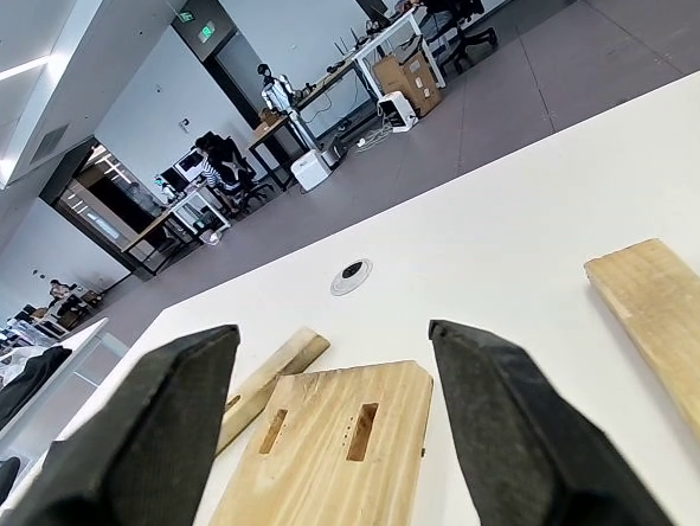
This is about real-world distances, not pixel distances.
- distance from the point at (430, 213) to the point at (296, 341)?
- 21.0 cm
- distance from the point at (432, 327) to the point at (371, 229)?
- 39.5 cm
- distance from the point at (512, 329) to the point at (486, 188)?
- 19.7 cm
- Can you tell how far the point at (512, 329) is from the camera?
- 23.8 cm
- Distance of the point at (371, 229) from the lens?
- 49.1 cm
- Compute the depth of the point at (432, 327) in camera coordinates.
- 10.1 cm
